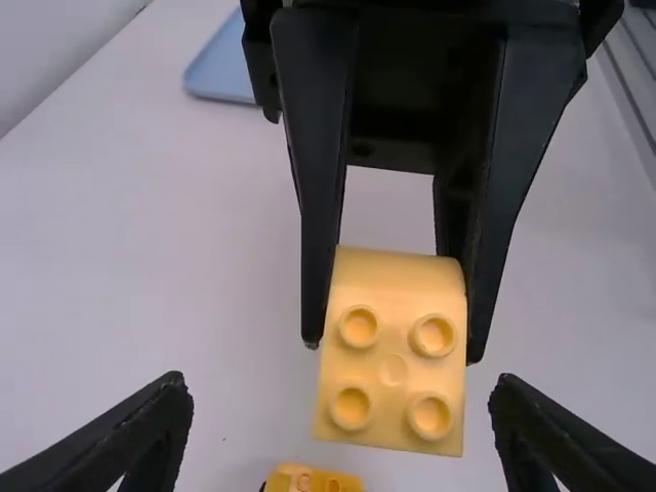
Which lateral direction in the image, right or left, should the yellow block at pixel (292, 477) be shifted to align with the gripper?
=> Right
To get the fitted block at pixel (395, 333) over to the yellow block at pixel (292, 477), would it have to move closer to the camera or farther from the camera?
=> Farther
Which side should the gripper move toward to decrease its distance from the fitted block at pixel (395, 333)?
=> Right
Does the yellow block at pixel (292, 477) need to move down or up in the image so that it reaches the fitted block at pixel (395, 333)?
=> Up
